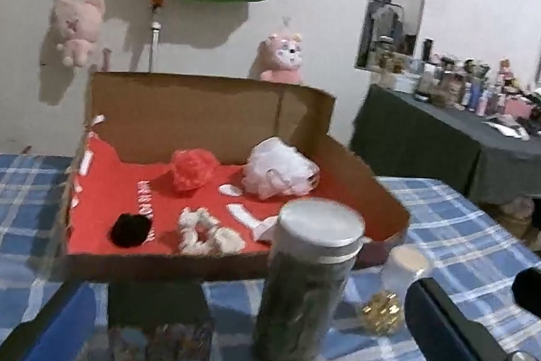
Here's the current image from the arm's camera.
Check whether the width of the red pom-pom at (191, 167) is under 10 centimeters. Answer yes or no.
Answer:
yes
